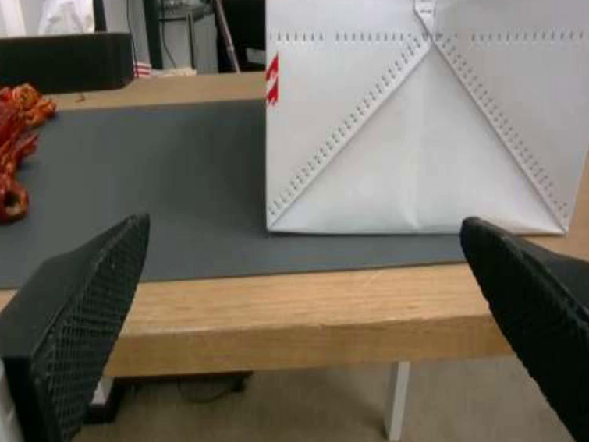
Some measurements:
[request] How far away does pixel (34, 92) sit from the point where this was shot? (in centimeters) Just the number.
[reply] 52.8
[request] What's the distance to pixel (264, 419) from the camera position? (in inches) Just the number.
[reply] 48.1
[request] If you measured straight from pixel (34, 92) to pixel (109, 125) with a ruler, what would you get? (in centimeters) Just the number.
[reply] 14.4
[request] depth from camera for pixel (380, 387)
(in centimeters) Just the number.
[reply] 133.3
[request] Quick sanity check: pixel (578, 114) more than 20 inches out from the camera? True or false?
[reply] false
